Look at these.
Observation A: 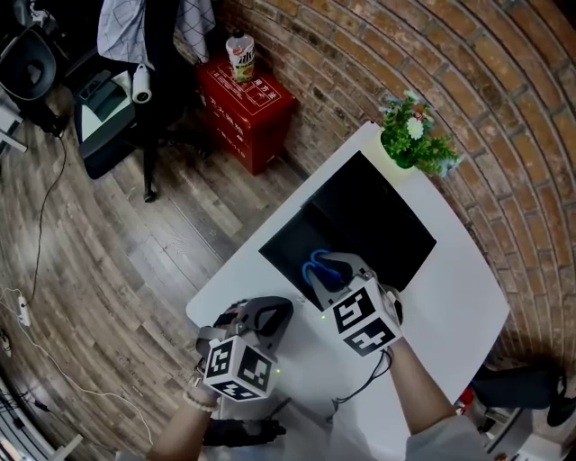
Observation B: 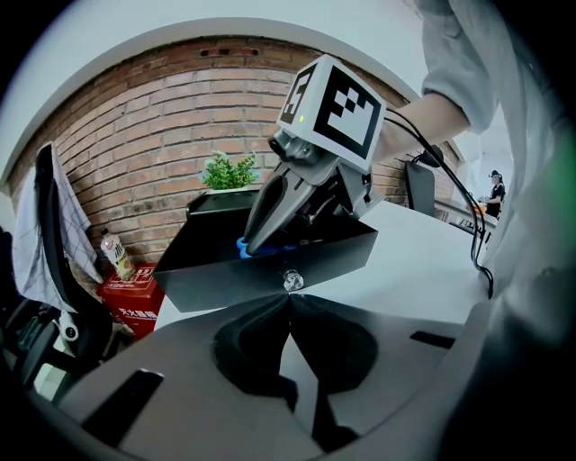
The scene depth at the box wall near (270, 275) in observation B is 0.129 meters.
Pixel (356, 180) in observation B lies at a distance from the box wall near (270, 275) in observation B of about 0.124 meters.
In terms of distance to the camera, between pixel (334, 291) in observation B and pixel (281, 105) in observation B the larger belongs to pixel (281, 105) in observation B.
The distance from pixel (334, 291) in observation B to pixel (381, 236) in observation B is 0.213 meters.
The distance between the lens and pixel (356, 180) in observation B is 0.118 meters.
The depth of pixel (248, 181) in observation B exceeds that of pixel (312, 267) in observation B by 0.259 meters.
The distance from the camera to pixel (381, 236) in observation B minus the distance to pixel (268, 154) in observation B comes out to -0.204 meters.
